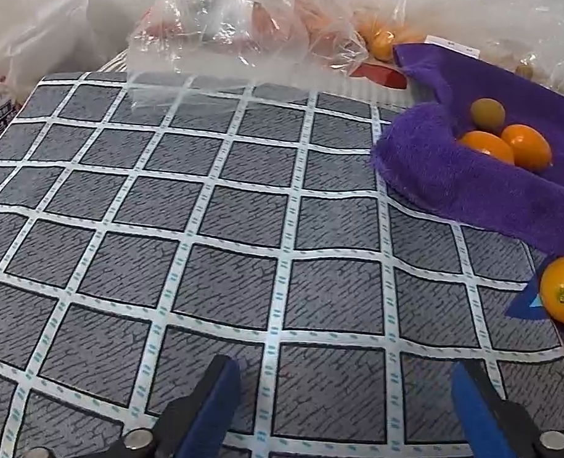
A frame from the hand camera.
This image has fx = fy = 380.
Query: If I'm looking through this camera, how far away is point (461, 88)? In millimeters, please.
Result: 284 millimeters
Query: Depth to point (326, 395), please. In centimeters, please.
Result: 11.3 centimeters
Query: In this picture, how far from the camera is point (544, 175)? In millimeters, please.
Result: 218 millimeters
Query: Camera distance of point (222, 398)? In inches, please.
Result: 3.8 inches
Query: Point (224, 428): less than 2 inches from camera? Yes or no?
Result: no
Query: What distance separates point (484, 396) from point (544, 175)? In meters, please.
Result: 0.208 meters
